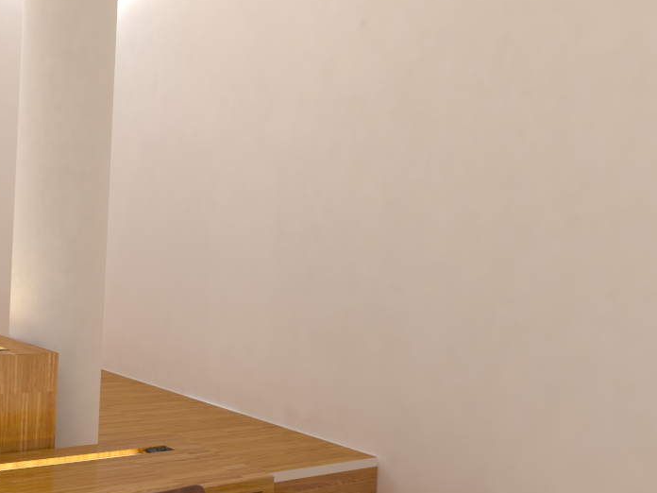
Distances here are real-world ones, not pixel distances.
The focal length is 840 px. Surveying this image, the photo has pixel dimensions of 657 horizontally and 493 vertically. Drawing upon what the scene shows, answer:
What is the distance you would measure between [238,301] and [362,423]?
55.5 inches

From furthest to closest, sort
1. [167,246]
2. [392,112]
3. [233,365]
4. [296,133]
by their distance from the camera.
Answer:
[167,246], [233,365], [296,133], [392,112]

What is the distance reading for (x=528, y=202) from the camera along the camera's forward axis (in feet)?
12.4

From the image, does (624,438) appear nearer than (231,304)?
Yes

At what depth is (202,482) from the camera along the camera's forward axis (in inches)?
115

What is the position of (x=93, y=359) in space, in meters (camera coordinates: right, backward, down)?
(-1.10, -3.91, 0.53)

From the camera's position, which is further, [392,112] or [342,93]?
[342,93]

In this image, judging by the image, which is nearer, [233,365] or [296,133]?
[296,133]

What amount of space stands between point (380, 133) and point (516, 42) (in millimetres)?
948

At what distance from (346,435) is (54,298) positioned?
70.8 inches

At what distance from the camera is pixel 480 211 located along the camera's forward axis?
3.98m

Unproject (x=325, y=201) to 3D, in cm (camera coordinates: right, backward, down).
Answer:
(-2, -489, -26)

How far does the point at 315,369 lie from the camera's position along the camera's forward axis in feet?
16.0

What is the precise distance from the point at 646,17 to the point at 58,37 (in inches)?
98.9

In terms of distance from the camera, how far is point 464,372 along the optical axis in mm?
4000

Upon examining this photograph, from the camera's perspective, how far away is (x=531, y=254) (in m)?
3.74

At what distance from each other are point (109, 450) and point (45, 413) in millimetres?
293

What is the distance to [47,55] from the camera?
149 inches

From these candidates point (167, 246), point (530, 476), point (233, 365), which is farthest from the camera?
point (167, 246)

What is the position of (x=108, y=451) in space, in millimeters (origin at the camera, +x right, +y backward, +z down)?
(-877, -3295, 817)

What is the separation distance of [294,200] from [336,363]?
3.44 ft

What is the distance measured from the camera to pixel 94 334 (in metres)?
3.91

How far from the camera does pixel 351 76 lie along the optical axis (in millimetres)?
4755
